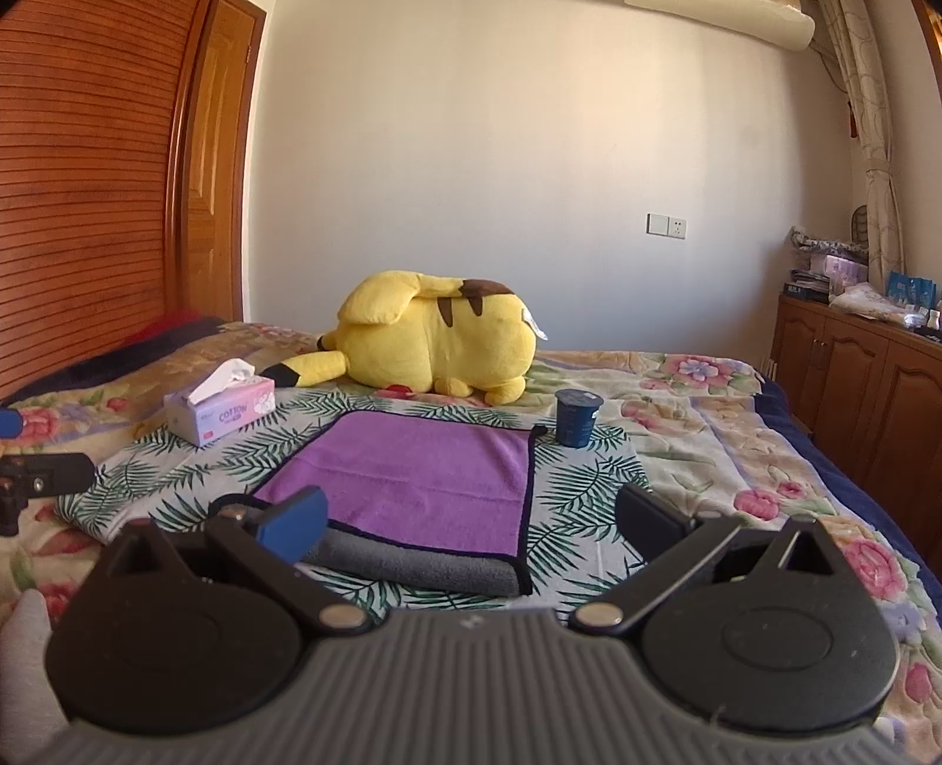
[INFO] est. length of the dark cup (inches): 3
[INFO] the pink tissue box at 240,405 distance from the yellow plush toy at 423,333 (inches): 14
[INFO] the dark cup physical width (inches): 2
[INFO] camera-to-dark cup distance (inches): 22
[INFO] the pink tissue box at 240,405 distance from viewpoint (inches): 21
[INFO] lens-to-yellow plush toy distance (inches): 31
